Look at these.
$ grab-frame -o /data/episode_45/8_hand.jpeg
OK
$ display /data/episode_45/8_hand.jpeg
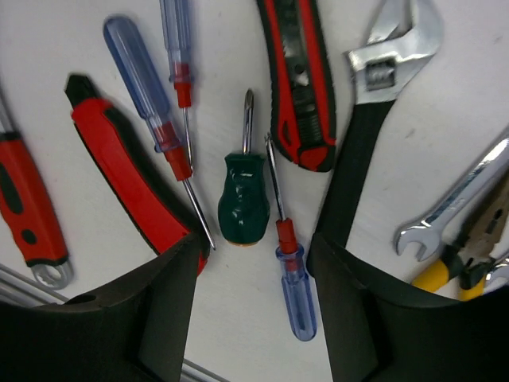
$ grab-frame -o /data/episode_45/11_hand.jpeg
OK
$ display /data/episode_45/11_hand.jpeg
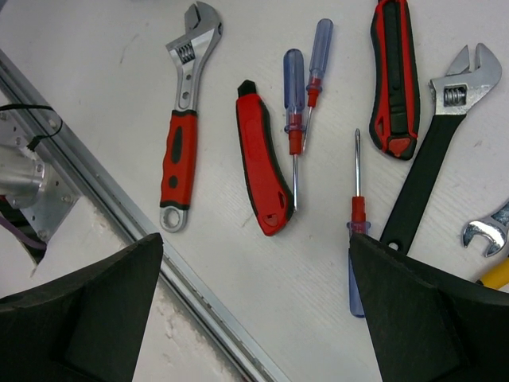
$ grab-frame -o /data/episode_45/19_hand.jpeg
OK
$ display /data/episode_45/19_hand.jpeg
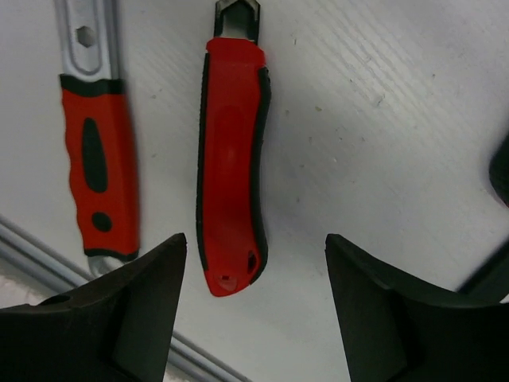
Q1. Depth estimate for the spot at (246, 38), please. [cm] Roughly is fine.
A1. 14

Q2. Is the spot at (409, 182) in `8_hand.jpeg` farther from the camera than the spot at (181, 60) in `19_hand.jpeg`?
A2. Yep

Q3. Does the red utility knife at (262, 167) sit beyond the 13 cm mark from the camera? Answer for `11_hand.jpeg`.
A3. Yep

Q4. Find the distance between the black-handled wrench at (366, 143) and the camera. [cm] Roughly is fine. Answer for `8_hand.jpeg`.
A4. 20

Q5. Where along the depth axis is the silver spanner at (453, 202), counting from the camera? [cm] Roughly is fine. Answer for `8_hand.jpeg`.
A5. 21

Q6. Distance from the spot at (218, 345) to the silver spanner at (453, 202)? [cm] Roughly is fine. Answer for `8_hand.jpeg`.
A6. 22

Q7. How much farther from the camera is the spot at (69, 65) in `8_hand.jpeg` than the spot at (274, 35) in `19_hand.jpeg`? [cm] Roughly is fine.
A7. 6

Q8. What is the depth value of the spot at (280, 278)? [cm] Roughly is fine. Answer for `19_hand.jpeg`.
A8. 21

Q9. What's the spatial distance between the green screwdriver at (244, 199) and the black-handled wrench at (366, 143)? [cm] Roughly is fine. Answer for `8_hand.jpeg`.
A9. 8

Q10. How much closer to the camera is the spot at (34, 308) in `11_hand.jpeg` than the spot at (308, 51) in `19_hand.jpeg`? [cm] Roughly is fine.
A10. 8

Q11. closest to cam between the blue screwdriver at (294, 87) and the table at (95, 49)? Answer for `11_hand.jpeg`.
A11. blue screwdriver

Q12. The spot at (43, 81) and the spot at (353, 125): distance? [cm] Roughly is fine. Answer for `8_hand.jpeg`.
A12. 21

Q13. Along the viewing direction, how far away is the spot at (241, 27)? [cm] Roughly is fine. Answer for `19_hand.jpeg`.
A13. 14

